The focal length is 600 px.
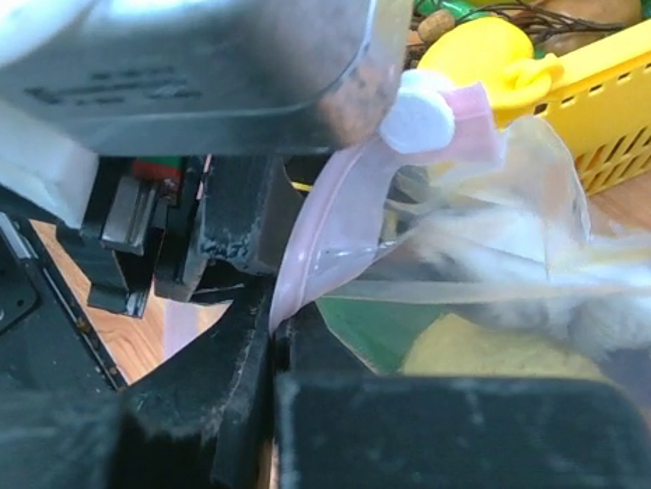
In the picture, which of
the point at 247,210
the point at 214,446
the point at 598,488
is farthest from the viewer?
the point at 247,210

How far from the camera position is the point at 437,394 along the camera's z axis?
0.112 ft

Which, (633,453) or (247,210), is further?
(247,210)

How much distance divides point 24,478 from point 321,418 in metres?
0.016

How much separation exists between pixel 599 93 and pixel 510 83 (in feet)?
0.250

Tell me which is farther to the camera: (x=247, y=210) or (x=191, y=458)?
(x=247, y=210)

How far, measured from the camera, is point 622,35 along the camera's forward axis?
0.265 m

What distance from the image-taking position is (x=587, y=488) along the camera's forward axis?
3.1cm

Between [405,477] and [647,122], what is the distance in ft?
1.319

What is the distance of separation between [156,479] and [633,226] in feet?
1.624

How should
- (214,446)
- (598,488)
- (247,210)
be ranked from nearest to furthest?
(598,488) < (214,446) < (247,210)

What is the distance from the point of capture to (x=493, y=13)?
38.5 centimetres

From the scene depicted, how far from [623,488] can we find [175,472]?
0.032m

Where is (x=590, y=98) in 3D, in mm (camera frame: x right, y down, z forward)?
(133, -73, 302)

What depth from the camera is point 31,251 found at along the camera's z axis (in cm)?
54.8

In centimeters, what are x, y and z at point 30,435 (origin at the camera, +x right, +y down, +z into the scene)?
(-1.6, 1.0, 3.2)

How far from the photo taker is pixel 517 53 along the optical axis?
334 millimetres

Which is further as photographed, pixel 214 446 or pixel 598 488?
pixel 214 446

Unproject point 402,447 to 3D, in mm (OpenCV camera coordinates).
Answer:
(4, 11, 32)

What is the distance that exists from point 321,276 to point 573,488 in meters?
0.096

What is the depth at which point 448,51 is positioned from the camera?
0.336m

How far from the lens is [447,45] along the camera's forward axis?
0.339m

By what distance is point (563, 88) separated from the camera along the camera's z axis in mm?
262
